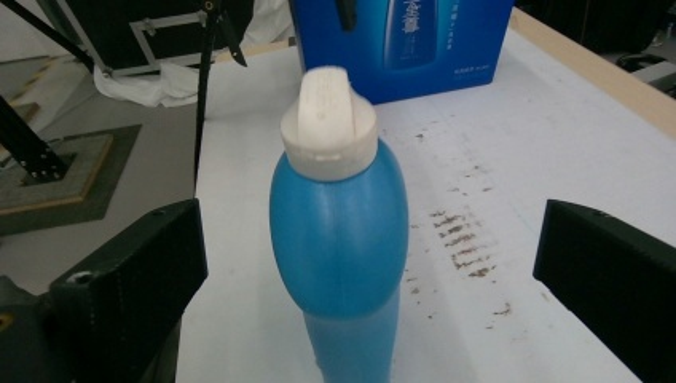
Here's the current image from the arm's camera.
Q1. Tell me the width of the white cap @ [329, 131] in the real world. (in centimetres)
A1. 3.1

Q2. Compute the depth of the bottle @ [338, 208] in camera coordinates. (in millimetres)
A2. 112

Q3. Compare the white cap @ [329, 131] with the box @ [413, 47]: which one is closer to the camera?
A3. white cap

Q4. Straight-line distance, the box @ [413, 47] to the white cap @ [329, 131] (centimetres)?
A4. 34.3

